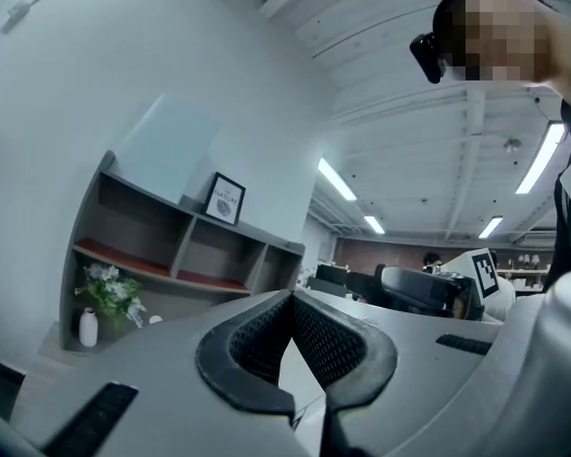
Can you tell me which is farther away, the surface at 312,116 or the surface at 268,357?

The surface at 312,116

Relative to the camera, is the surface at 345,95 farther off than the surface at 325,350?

Yes

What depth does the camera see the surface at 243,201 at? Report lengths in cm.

74.3 centimetres

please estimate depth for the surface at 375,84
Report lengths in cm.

108.3 centimetres

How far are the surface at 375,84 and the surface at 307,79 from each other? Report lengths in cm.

72.4 centimetres

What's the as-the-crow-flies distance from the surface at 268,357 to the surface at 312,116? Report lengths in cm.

133.8 centimetres

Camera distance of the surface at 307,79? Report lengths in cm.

97.5 centimetres

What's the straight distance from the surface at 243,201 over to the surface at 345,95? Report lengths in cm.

159.3 centimetres

